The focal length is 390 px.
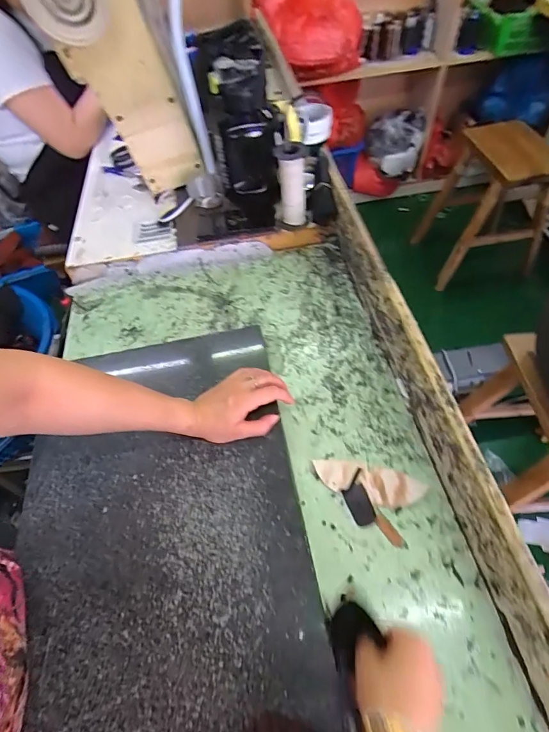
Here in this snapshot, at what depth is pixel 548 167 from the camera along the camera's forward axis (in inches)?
65.69

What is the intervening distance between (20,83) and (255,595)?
121.6 centimetres

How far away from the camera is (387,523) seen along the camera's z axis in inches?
18.24

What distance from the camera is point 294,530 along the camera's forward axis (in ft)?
1.439

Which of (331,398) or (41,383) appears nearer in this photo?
(41,383)

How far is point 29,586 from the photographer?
425 mm

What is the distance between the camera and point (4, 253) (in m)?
1.952

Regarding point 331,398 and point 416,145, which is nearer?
point 331,398

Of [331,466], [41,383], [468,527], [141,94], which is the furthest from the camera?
[141,94]

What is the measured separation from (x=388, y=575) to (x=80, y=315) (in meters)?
0.651

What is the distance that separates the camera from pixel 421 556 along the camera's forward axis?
441mm

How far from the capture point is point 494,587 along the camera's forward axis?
404 mm

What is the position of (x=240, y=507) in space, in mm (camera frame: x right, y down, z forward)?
(-40, 168, 458)

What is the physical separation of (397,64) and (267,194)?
1599 mm

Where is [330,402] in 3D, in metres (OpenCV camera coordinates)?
(0.082, 0.054, 0.565)

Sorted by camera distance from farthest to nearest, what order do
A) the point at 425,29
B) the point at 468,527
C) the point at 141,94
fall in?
the point at 425,29 > the point at 141,94 > the point at 468,527

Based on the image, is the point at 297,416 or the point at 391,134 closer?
the point at 297,416

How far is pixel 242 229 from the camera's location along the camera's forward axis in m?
0.743

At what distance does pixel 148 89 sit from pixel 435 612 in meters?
0.905

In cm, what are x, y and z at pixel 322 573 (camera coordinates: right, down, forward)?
(5.4, 23.4, 43.4)

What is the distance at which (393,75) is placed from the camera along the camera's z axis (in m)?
1.868

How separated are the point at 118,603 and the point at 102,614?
0.018m

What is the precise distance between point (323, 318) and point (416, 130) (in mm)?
1852
